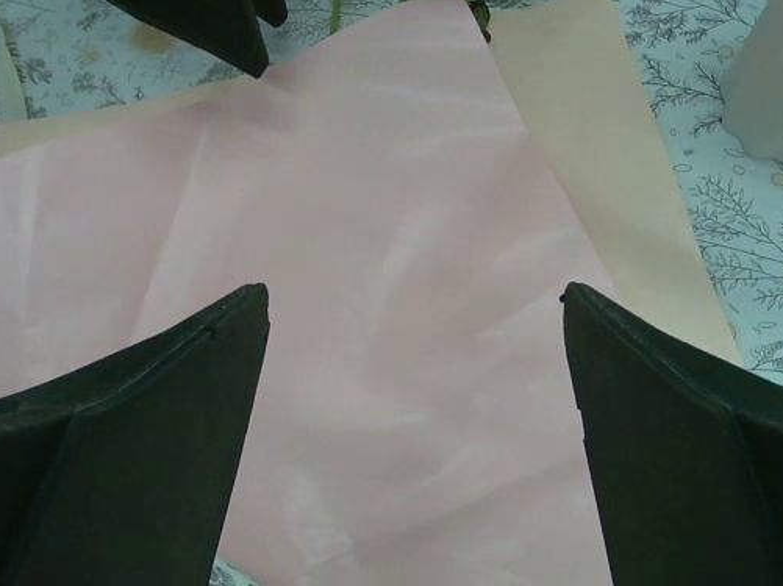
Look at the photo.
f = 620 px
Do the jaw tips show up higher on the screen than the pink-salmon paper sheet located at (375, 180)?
no
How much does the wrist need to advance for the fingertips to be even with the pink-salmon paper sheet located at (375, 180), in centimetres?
17.5
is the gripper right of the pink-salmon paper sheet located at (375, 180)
yes
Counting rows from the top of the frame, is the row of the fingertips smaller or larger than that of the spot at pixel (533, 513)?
smaller
